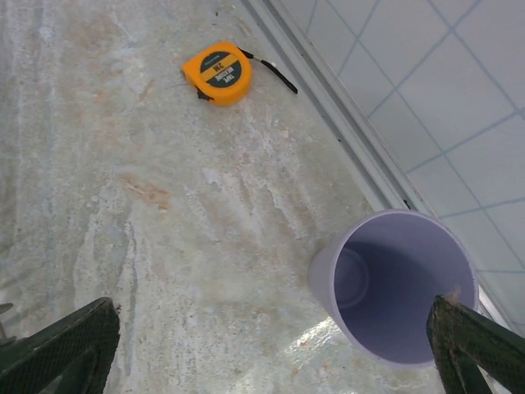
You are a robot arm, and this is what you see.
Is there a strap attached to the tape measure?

Yes, a black one.

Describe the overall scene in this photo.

A purple cup and an orange tape measure with a black strap rest on a worn, stained grey surface. White tiles run along the upper right side, and dark gripper fingers show at the lower corners.

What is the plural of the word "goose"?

Geese.

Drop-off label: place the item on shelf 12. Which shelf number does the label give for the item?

The label says the item goes on shelf 12.

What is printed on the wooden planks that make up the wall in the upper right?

Nothing; that wall is white tiles.

How far off are the gripper fingertips from the orange tape measure seen at (220, 74)? Use centimetres.

27.4 cm

